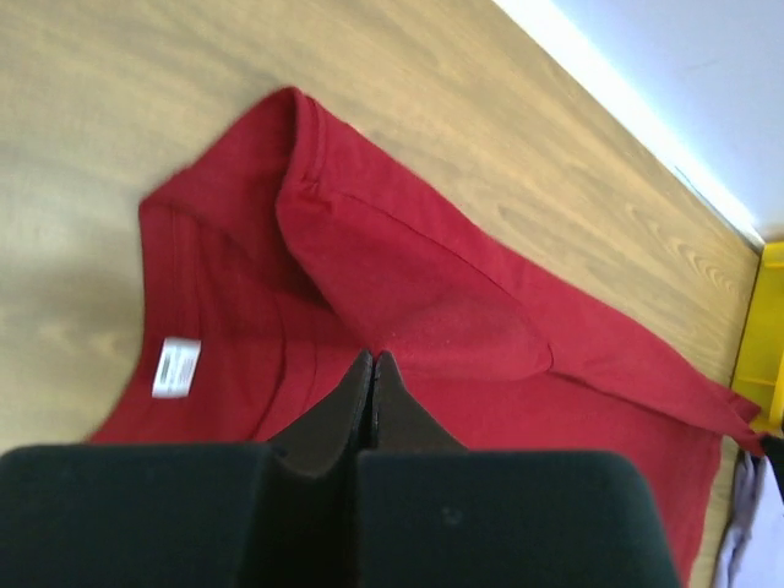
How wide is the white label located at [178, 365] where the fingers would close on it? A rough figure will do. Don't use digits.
Two centimetres
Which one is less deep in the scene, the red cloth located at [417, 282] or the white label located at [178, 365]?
The white label
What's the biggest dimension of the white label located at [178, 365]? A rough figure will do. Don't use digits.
Three centimetres
